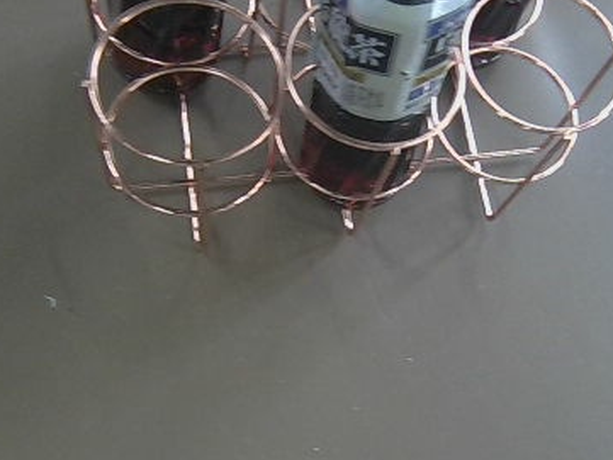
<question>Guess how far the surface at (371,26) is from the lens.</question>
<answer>32.0 cm</answer>
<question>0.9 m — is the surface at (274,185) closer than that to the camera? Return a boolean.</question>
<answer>True</answer>
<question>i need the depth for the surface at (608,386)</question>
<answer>45.7 cm</answer>
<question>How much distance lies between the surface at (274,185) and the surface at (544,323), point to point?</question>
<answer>18.2 cm</answer>
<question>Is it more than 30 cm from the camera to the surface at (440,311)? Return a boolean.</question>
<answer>True</answer>
